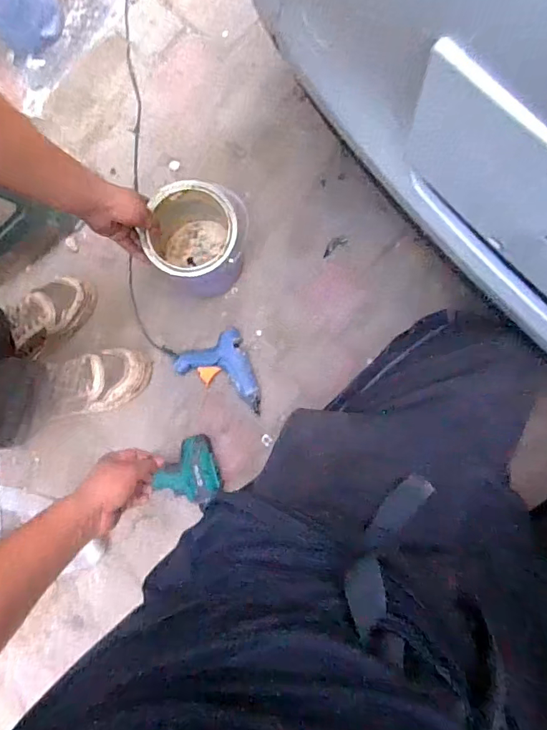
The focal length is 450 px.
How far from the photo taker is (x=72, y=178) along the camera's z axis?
60.1cm

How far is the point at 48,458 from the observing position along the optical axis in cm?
92.8

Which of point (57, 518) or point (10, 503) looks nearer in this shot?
point (57, 518)

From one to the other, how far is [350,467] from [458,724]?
0.213 metres

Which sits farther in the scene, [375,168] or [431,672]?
[375,168]

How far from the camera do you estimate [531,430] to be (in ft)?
3.069

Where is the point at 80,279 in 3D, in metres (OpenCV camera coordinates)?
(-0.390, -0.173, 0.915)

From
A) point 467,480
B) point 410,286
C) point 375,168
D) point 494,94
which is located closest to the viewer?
point 494,94

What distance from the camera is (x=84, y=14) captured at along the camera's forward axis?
0.978 metres

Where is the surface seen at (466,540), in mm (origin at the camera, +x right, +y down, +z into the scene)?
(192, 175, 446)

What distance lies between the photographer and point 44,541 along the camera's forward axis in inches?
18.55

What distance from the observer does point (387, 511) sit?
0.433m

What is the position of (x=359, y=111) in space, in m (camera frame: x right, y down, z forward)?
(0.098, -0.287, 0.514)

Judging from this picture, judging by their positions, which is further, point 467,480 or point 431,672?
point 467,480

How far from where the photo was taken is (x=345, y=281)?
85.7 cm

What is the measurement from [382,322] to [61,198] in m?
0.557

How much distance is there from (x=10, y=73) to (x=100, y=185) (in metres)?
0.643

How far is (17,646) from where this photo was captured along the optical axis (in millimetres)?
884

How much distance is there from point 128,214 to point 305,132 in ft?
1.332

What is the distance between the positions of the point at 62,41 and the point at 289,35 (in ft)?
2.355

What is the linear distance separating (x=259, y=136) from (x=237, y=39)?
0.215m

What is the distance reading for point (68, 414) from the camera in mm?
852

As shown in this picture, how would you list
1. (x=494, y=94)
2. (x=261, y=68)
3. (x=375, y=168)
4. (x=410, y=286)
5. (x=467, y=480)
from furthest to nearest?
1. (x=261, y=68)
2. (x=410, y=286)
3. (x=375, y=168)
4. (x=467, y=480)
5. (x=494, y=94)
